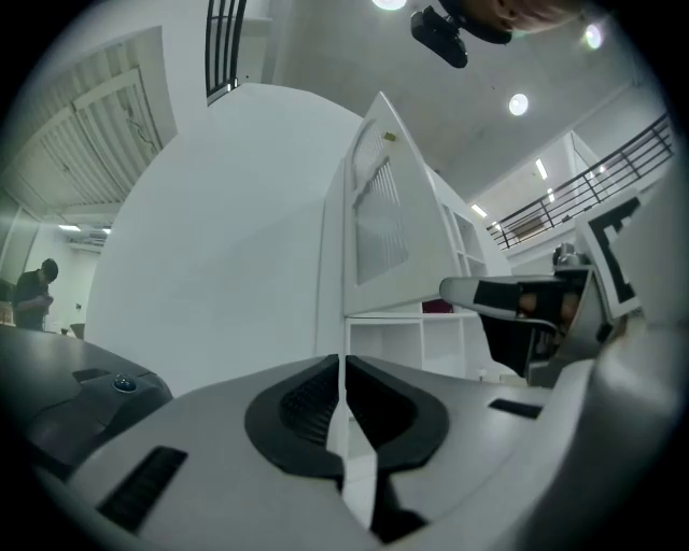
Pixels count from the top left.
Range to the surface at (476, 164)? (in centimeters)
Roughly 379.4 cm
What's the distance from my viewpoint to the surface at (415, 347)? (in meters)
Roughly 0.508 m
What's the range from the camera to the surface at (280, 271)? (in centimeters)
Roughly 64.0 cm
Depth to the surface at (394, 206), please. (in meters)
Roughly 0.261 m
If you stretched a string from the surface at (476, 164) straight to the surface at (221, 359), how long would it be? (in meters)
Roughly 7.019 m
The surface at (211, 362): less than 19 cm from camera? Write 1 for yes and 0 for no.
0
